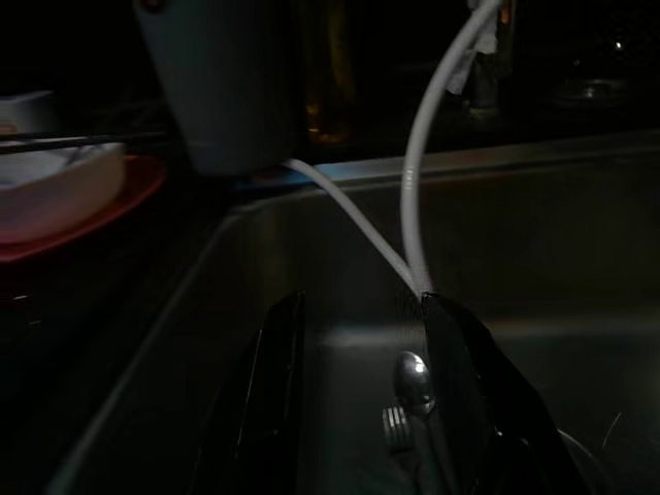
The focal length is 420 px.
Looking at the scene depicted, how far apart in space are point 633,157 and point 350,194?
26.3cm

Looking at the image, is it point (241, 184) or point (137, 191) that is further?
point (241, 184)

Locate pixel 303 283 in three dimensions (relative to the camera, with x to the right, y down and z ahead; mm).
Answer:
(-25, 43, 429)

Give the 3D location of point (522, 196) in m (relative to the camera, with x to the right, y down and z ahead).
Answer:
(0.187, -0.043, 0.398)

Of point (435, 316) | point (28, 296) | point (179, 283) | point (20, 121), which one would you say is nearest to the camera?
point (435, 316)

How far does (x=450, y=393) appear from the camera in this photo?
0.086 meters

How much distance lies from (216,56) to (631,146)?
1.245 ft

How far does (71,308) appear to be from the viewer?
23.3 cm

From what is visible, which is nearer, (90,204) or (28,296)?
(28,296)

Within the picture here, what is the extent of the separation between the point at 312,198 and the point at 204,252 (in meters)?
0.124

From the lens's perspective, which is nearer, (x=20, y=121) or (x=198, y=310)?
(x=198, y=310)

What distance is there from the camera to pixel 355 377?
17.40 inches

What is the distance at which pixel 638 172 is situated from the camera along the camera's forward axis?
0.379 metres

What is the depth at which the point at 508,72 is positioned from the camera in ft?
1.192

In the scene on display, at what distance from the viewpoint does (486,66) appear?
1.299ft

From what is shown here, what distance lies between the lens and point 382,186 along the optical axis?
40.9cm

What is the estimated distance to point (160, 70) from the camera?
0.360m

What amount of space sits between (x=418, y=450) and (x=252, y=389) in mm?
363

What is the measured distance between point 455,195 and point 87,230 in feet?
1.024

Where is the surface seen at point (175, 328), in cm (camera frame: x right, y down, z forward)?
(-10.2, 5.8, 27.8)

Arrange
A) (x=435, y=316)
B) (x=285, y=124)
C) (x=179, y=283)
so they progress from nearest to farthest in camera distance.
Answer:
(x=435, y=316) → (x=179, y=283) → (x=285, y=124)

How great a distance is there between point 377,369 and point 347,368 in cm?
3.3

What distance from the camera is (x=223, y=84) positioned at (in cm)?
34.8
